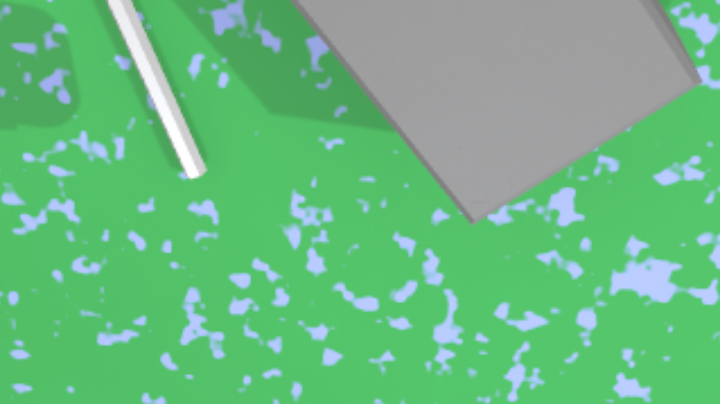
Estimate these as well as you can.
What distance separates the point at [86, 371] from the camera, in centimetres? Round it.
Roughly 25 centimetres.
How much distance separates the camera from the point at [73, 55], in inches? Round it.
The camera is 8 inches from the point at [73, 55].
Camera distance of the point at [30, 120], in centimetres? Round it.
22 centimetres.
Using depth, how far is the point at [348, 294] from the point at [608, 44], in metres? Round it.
Best guess: 0.09 metres.
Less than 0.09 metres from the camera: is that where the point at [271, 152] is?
No.
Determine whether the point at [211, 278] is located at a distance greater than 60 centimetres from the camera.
No.
